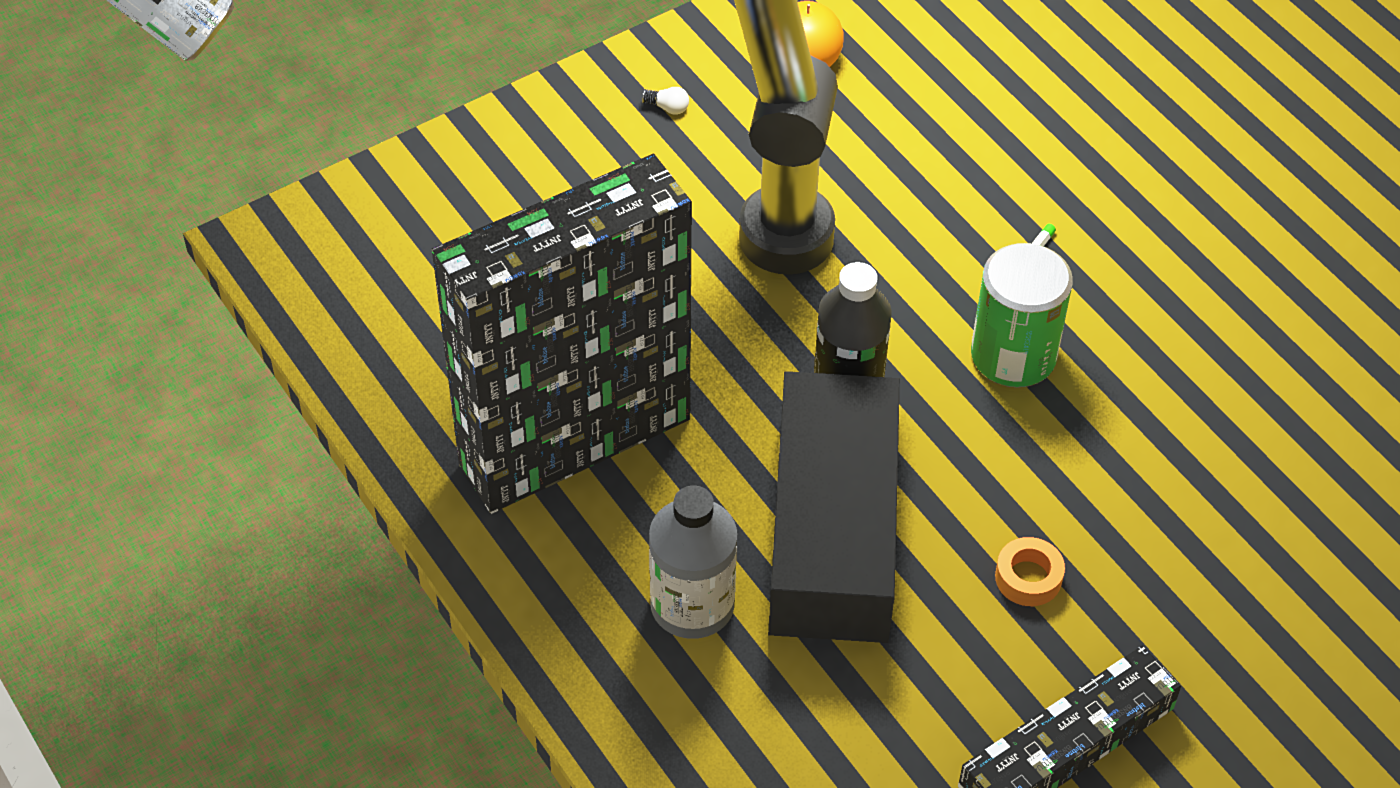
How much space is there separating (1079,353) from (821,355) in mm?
241

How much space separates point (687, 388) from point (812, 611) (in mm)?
234

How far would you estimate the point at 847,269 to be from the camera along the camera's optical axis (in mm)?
1904

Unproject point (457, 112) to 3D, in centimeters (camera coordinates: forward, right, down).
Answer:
(220.5, -22.7, -26.3)

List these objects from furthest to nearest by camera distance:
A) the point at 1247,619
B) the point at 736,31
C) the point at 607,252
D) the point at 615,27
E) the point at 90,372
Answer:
1. the point at 615,27
2. the point at 90,372
3. the point at 736,31
4. the point at 1247,619
5. the point at 607,252

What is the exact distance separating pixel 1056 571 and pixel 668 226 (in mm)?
421

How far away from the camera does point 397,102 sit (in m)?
3.31

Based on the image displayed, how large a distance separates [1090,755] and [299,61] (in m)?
1.95

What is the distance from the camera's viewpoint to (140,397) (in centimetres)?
299.5

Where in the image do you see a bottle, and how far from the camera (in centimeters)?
(692,564), 178.2 centimeters

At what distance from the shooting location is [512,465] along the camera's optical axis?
6.224 feet

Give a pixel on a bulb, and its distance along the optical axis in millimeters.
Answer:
(668, 99), 2187 millimeters

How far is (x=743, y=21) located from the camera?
6.179 feet

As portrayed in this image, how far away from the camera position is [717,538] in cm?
178.4

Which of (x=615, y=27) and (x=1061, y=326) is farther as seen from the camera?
(x=615, y=27)

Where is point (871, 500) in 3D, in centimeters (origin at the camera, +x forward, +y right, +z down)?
(186.1, 13.5, 8.4)

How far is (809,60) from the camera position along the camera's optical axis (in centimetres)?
192.8

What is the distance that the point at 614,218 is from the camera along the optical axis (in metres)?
1.76
